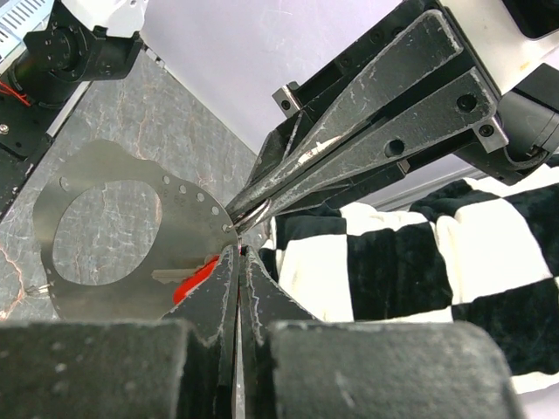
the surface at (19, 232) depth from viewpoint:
361 mm
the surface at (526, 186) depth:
660 mm
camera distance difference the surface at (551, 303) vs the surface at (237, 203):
389 mm
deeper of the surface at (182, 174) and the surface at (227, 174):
the surface at (227, 174)
